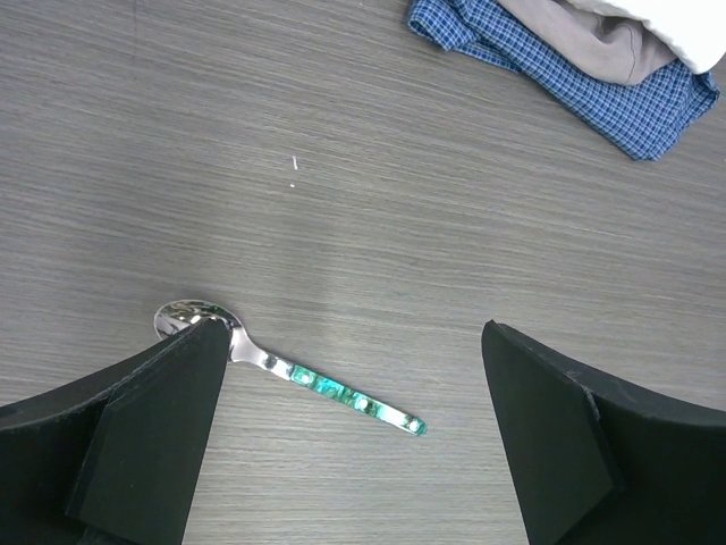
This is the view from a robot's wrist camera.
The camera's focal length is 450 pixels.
Question: How far are the gripper fingertips from the spoon at x=177, y=315 (centimetres)? Round it.
Answer: 18 cm.

Question: Is the blue checked cloth at x=643, y=118 located on the left relative to the gripper in this image?
Answer: No.

Question: How much approach distance remains between the fingertips and the blue checked cloth at x=643, y=118 (centimetres)? Round it.
Answer: 28 cm.

